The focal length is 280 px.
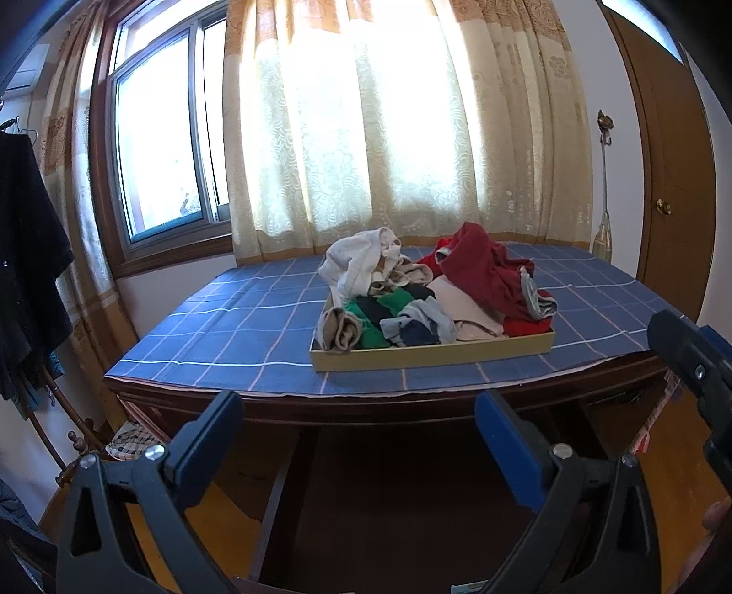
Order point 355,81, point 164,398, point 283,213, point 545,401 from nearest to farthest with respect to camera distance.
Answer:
point 545,401 → point 164,398 → point 355,81 → point 283,213

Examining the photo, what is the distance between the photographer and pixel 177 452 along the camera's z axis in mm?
63

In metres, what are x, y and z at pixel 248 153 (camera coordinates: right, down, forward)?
(-0.316, -0.460, 0.671)

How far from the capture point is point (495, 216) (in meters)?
0.705

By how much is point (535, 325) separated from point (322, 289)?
1.341 ft

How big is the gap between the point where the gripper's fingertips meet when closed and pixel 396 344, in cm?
22.1

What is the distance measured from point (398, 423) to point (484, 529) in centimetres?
18.7

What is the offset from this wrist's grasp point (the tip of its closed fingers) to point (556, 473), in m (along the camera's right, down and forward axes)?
(0.056, 0.011, -0.076)

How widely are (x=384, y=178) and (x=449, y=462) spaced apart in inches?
26.53

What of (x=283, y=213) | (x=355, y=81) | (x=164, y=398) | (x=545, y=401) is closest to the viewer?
(x=545, y=401)

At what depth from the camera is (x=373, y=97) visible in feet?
1.865

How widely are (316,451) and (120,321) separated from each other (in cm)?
126.5

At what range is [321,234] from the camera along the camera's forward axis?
0.794 m

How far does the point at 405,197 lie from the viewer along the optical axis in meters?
0.720

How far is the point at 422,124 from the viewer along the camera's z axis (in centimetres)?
59.7

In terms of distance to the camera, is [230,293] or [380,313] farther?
[230,293]

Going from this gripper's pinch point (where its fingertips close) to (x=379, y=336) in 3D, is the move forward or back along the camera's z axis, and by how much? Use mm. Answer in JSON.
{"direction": "forward", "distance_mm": 217}

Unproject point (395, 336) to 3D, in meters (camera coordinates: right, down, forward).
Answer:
(0.045, 0.029, 0.336)

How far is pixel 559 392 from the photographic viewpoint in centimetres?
27.3

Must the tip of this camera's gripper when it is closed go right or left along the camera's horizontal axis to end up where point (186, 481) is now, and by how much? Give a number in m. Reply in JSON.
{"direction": "left", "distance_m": 0.049}

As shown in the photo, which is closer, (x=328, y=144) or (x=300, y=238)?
(x=328, y=144)

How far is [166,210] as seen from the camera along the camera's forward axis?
0.923 meters

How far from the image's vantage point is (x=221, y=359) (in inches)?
14.87

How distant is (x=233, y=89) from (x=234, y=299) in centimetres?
62.8

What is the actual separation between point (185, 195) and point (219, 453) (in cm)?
114.1

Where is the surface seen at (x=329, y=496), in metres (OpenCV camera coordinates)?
(-0.039, 0.249, 0.319)
